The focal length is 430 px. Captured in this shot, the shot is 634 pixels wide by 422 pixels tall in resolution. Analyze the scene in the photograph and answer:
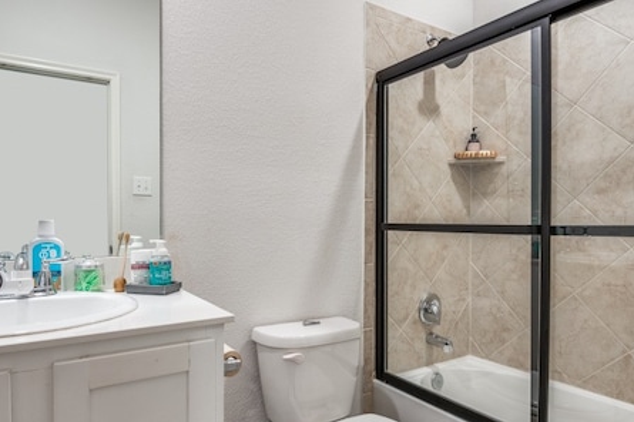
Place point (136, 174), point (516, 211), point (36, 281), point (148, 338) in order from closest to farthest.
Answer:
point (148, 338) → point (36, 281) → point (136, 174) → point (516, 211)

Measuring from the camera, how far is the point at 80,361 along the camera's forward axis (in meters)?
0.77

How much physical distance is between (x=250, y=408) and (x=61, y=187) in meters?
1.02

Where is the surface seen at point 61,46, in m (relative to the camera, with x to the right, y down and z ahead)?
(-0.78, -0.50, 1.30)

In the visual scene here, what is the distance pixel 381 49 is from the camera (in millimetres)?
1983

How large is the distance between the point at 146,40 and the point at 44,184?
562 mm

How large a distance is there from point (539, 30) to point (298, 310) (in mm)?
1283

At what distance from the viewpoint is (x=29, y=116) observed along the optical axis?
1.24 metres

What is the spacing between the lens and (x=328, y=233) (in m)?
1.81

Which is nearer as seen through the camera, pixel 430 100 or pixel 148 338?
pixel 148 338

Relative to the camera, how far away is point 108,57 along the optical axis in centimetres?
136

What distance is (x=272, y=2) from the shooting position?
5.52 feet

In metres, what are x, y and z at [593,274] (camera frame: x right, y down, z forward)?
(1.03, 0.24, 1.65)

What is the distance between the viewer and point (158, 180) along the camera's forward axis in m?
1.41

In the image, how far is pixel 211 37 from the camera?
60.4 inches

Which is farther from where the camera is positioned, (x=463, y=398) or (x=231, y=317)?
(x=463, y=398)

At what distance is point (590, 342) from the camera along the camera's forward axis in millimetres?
1659

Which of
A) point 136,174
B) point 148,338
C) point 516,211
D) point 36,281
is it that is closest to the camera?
point 148,338

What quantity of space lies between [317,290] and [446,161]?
0.83m

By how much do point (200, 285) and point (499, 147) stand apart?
1298mm

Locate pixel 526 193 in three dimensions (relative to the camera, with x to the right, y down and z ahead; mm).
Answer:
(742, -59, 1574)

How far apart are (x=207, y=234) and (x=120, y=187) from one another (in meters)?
0.33

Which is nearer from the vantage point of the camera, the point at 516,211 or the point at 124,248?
the point at 124,248
